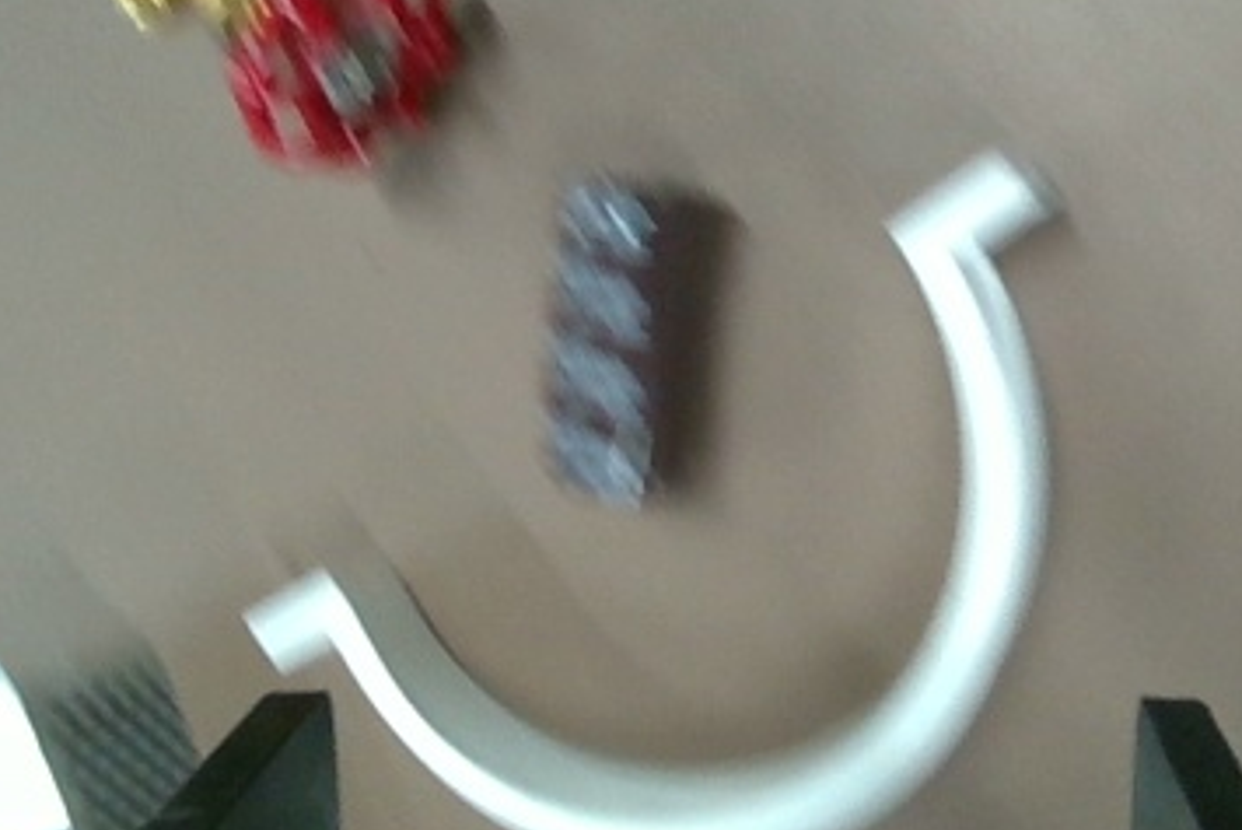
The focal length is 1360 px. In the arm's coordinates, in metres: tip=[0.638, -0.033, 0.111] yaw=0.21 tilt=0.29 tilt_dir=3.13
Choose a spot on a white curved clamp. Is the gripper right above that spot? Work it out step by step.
White curved clamp: pixel (624, 817)
Going straight down, the gripper lands at: (931, 549)
Error right in the picture ≈ -0.062 m
Error up in the picture ≈ -0.056 m
Picture right, in the arm's axes = (cos(yaw), sin(yaw)) = (cos(0.21), sin(0.21)) = (0.978, 0.208)
Picture up, in the arm's axes = (-sin(yaw), cos(yaw)) = (-0.208, 0.978)
Move = error right · picture right + error up · picture up = -0.062 · (0.978, 0.208) + (-0.056) · (-0.208, 0.978) = (-0.049, -0.068) m
New position = tip + move = (0.638, -0.033) + (-0.049, -0.068) = (0.589, -0.101) m
Length of the move = √((-0.049)² + (-0.068)²) = 0.084 m
Lined up (within 0.02 m)? 0.084 ≥ 0.02, so no
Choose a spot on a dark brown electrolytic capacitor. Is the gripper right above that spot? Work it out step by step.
Dark brown electrolytic capacitor: pixel (641, 243)
Going straight down, the gripper lands at: (931, 549)
Error right in the picture ≈ -0.051 m
Error up in the picture ≈ 0.062 m
Picture right, in the arm's axes = (cos(yaw), sin(yaw)) = (cos(0.21), sin(0.21)) = (0.978, 0.208)
Picture up, in the arm's axes = (-sin(yaw), cos(yaw)) = (-0.208, 0.978)
Move = error right · picture right + error up · picture up = -0.051 · (0.978, 0.208) + 0.062 · (-0.208, 0.978) = (-0.063, 0.050) m
New position = tip + move = (0.638, -0.033) + (-0.063, 0.050) = (0.575, 0.017) m
Length of the move = √((-0.063)² + 0.050²) = 0.080 m
Lined up (within 0.02 m)? 0.080 ≥ 0.02, so no
